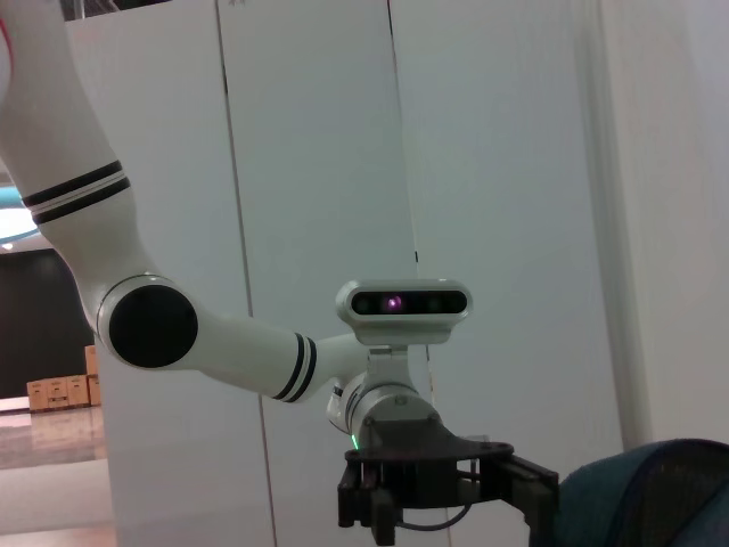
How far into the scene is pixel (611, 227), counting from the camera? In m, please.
1.44 metres
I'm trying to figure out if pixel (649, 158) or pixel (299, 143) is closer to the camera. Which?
pixel (649, 158)
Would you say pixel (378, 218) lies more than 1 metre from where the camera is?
yep
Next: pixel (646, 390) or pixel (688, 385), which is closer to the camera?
pixel (688, 385)
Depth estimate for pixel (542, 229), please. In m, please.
1.47 metres
